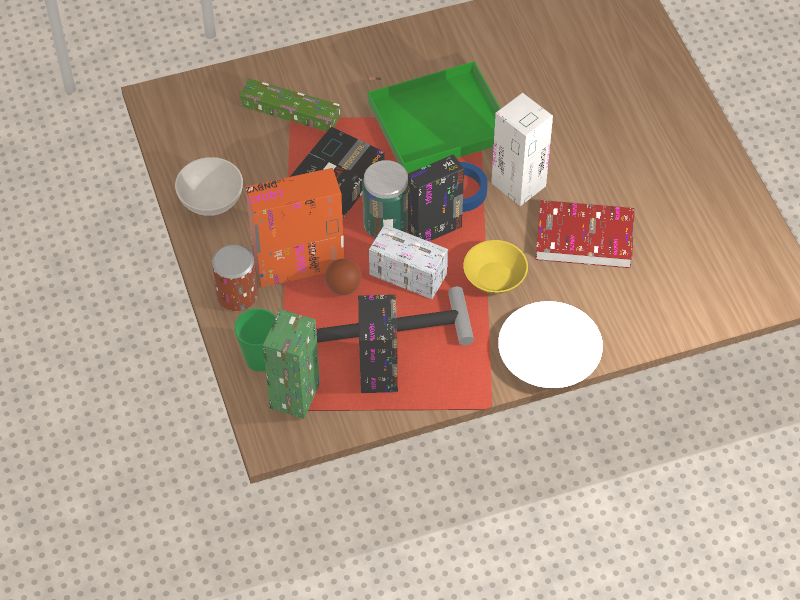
How far into the scene is the box located at (x=291, y=363), counting from the camera? -> 3.09 m.
How far does the ball located at (x=343, y=277) lie from the point of view of this shot? -> 3.33 m.
I'd like the distance from the camera to the surface at (x=258, y=416). -> 3.23 m.
What's the as-the-crow-flies distance from the tray located at (x=436, y=116) to the box located at (x=291, y=363)? -> 0.74 m.
Assess if the surface at (x=587, y=553) is at a larger distance from the camera than the surface at (x=375, y=13). -> No.
Estimate the camera's range to the tray located at (x=436, y=116). -> 3.62 m.
